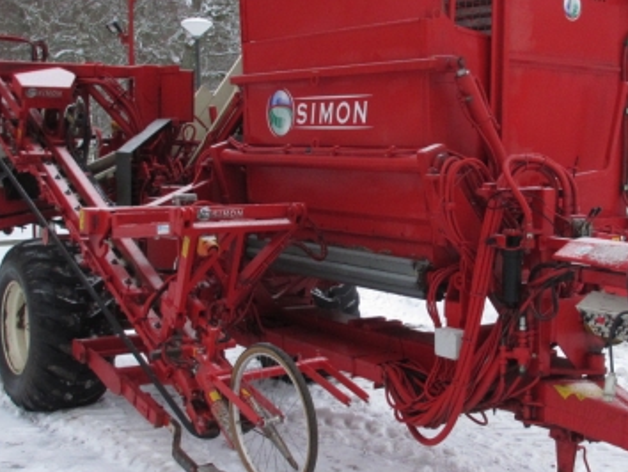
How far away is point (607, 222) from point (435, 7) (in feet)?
5.37

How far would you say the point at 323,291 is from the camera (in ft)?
22.5

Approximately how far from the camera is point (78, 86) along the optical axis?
7.21m

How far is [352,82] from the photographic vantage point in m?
4.99

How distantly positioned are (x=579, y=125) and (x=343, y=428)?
2.48 metres

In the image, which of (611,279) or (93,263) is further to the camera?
(93,263)

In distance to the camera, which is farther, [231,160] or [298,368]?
[231,160]

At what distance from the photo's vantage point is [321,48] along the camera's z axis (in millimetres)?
5206

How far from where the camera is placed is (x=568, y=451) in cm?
446

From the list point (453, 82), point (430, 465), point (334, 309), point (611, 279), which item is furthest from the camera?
point (334, 309)

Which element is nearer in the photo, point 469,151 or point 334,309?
point 469,151

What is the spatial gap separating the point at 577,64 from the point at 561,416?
6.12 feet

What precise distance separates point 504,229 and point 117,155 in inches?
133

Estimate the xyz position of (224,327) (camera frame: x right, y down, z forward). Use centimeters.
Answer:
(-51, 53, 553)

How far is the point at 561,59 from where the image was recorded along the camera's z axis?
189 inches

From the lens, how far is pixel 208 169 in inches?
245

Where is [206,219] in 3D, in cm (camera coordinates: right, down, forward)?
(-55, -9, 492)

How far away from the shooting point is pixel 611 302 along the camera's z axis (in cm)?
390

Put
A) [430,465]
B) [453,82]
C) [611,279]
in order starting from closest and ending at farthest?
[611,279], [453,82], [430,465]

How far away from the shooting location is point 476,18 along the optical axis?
5.06m

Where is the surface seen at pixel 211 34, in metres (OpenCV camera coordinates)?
(-2.43, -4.83, 22.75)

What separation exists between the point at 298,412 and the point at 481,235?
1.33 meters

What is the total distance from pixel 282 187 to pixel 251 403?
4.90 ft
